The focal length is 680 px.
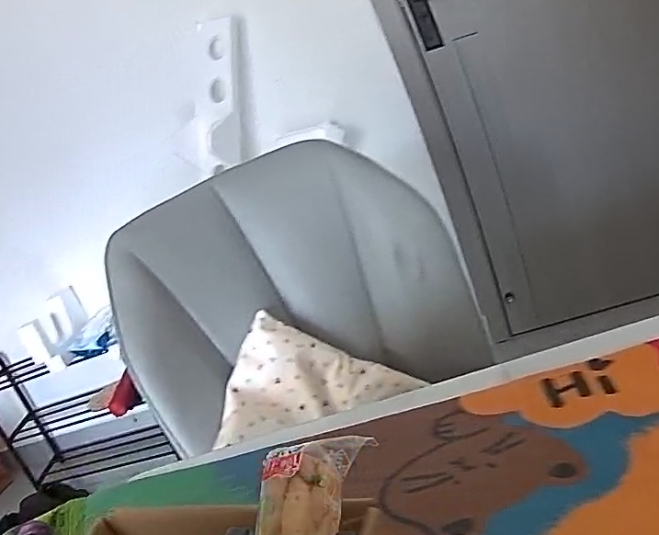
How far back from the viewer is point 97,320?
6.637ft

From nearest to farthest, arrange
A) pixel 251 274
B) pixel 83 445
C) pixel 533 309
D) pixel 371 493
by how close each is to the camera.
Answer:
pixel 371 493 < pixel 251 274 < pixel 533 309 < pixel 83 445

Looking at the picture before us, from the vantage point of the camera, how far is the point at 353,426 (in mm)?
522

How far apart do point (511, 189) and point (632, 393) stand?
1523mm

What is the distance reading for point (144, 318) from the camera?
2.709 ft

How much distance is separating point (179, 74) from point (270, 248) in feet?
3.624

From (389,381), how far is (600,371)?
47.2cm

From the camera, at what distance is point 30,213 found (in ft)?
6.727

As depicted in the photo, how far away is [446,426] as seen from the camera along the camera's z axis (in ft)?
1.572

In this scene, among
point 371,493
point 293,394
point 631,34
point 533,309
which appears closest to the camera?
point 371,493

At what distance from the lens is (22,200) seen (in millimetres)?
2039

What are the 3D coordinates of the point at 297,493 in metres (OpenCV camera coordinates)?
(-0.006, 0.046, 0.136)

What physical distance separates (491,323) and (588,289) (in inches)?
12.53

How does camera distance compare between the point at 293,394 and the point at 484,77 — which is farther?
the point at 484,77

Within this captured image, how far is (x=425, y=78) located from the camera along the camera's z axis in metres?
1.808

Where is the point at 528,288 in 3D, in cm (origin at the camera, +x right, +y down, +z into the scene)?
(59.1, 4.9, 198.6)

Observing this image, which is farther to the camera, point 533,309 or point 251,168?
point 533,309

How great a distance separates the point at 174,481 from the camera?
542mm

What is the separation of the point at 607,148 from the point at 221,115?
106.3cm

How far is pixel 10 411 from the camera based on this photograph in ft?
7.500

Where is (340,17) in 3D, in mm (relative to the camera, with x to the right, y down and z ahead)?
(36, -676, 1772)

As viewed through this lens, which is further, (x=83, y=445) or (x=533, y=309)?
(x=83, y=445)

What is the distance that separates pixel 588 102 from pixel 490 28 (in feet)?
1.103
